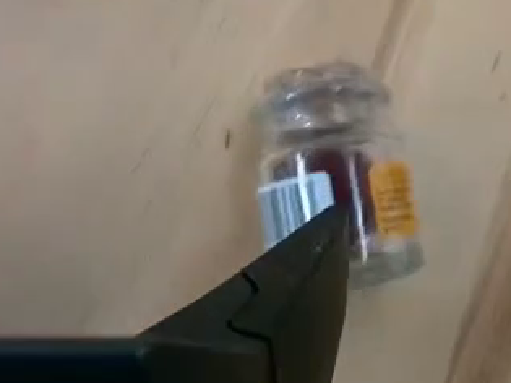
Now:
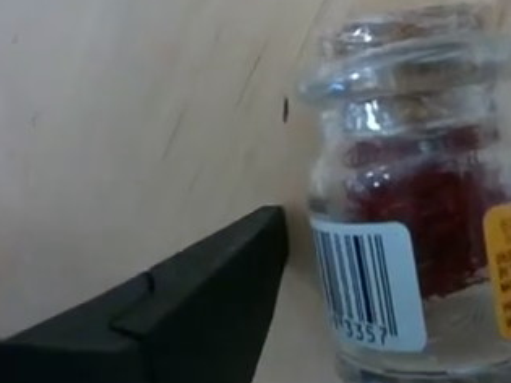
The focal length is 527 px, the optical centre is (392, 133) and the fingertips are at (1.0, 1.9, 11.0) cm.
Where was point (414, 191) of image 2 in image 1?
[328, 157]
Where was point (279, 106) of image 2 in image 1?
[225, 136]
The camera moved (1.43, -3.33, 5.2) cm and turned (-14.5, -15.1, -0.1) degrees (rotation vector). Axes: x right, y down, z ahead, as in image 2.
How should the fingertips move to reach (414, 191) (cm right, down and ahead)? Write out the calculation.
Match in image 1: (328, 157)
Lens distortion: small
With the camera's turn undone = (328, 157) rotated by (14.5, 15.1, 0.1) degrees = (469, 21)
Shift in y = 21 − 191 = -170 px
Pixels from centre = 21 − 133 = -112 px
Depth = (focal length × move down − pixels from centre × move ahead) ÷ shift = (527 × (-3.33) − (-112) × 5.2) ÷ (-170) = (-1754.91 − (-582.4)) ÷ (-170) = -1172.51 ÷ (-170) = 6.9 cm
Right of the camera = (x − centre x) × depth ÷ focal length = (414 − 392) × 6.9 ÷ 527 = 0.3 cm
Down from the camera = (y − centre y) × depth ÷ focal length = (191 − 133) × 6.9 ÷ 527 = 0.8 cm
From the fingertips = (right, down, depth) − fingertips = (0.3, 0.8, 6.9) − (1.0, 1.9, 11.0) = (-0.7, -1.1, -4.1) cm
Would the fingertips close on that exact spot? no
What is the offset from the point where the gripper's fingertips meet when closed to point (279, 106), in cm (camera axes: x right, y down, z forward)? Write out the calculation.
Match in image 1: (225, 136)
Lens distortion: small
With the camera's turn undone = (225, 136) rotated by (14.5, 15.1, 0.1) degrees = (367, 2)
Shift in y = 2 − 106 = -104 px
Pixels from centre = 2 − 133 = -131 px
Depth = (focal length × move down − pixels from centre × move ahead) ÷ shift = (527 × (-3.33) − (-131) × 5.2) ÷ (-104) = (-1754.91 − (-681.2)) ÷ (-104) = -1073.71 ÷ (-104) = 10.3 cm
Right of the camera = (x − centre x) × depth ÷ focal length = (279 − 392) × 10.3 ÷ 527 = -2.2 cm
Down from the camera = (y − centre y) × depth ÷ focal length = (106 − 133) × 10.3 ÷ 527 = -0.5 cm
From the fingertips = (right, down, depth) − fingertips = (-2.2, -0.5, 10.3) − (1.0, 1.9, 11.0) = (-3.2, -2.4, -0.7) cm
Would the fingertips close on that exact spot? no
